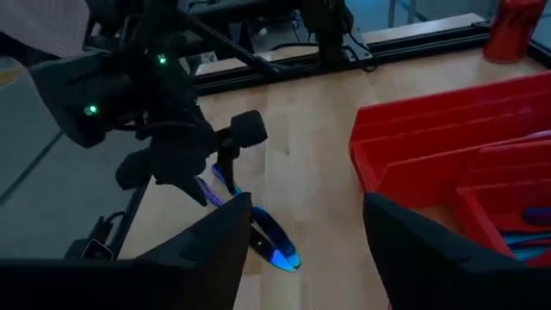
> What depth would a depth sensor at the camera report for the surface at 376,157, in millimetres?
386 millimetres
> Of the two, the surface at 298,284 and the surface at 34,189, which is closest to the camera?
the surface at 298,284
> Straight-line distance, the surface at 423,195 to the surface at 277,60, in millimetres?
467 millimetres
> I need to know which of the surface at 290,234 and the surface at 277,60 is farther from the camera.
the surface at 277,60
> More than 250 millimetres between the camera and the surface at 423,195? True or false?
true
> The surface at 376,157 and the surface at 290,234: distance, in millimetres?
158 millimetres
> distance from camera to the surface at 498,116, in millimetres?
361 millimetres
